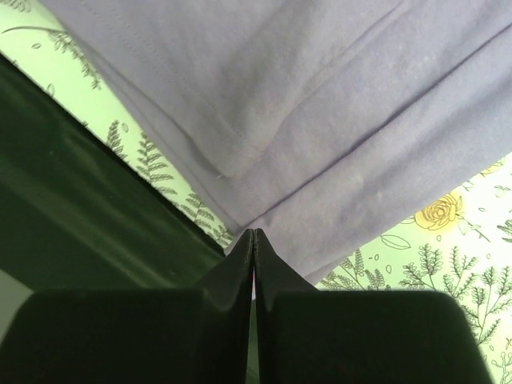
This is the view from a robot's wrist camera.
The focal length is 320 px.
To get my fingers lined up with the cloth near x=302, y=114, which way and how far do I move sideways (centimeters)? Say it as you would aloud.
Three centimetres right
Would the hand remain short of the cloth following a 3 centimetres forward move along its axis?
Yes
